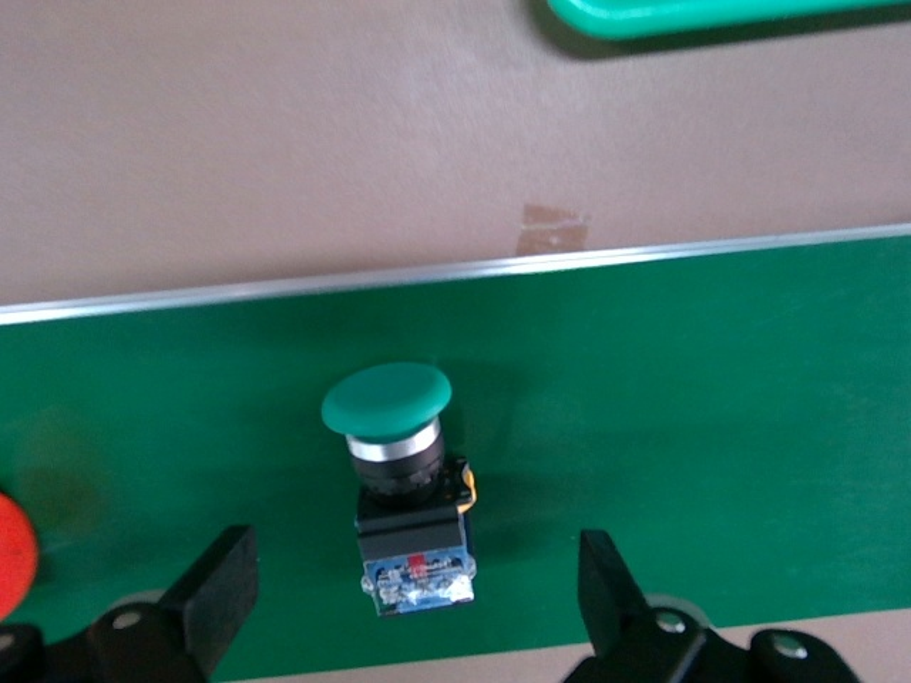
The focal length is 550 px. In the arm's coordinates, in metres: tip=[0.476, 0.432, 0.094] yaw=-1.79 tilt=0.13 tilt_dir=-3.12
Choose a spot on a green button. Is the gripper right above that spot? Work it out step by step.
Green button: pixel (400, 485)
Spot straight below the gripper: (422, 544)
Error right in the image ≈ -0.006 m
Error up in the image ≈ 0.018 m
Image right, in the arm's axes = (cos(yaw), sin(yaw)) = (cos(-1.79), sin(-1.79)) = (-0.217, -0.976)
Image up, in the arm's axes = (-sin(yaw), cos(yaw)) = (0.976, -0.217)
Move = error right * image right + error up * image up = -0.006 * (-0.217, -0.976) + 0.018 * (0.976, -0.217) = (0.019, 0.002) m
Target = tip + move = (0.476, 0.432) + (0.019, 0.002) = (0.495, 0.434) m
Length of the move = sqrt(0.019^2 + 0.002^2) = 0.019 m
Lined up (within 0.02 m)? 0.019 < 0.02, so yes
